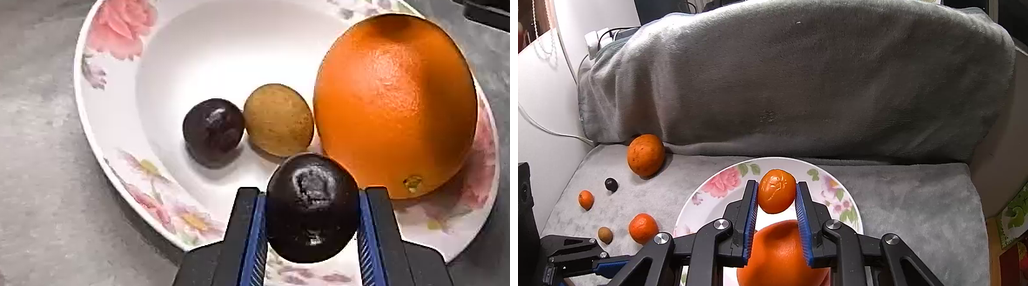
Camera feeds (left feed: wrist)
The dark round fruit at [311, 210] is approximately 2.0 centimetres in width.
